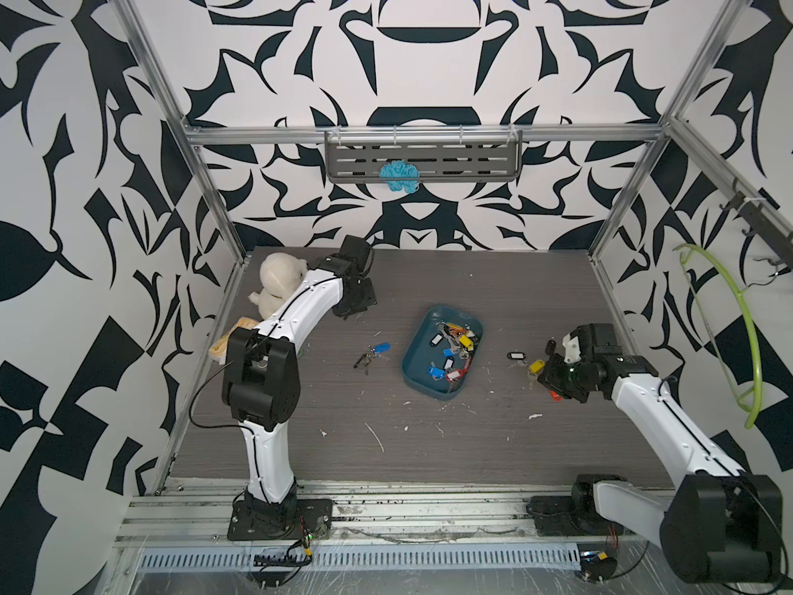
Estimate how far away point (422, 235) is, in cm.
122.1
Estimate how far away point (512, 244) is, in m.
1.25
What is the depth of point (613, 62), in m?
0.83
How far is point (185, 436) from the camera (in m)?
0.87
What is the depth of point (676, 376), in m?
0.92
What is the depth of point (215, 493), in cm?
80.5
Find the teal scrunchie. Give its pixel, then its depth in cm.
(402, 176), 92.4 cm
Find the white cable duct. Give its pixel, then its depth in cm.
(324, 557), 71.6 cm
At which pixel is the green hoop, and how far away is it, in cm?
(732, 286), 71.1 cm
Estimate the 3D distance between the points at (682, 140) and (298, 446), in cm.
112.1
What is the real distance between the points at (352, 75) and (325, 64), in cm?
6.1
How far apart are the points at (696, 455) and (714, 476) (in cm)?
2.7
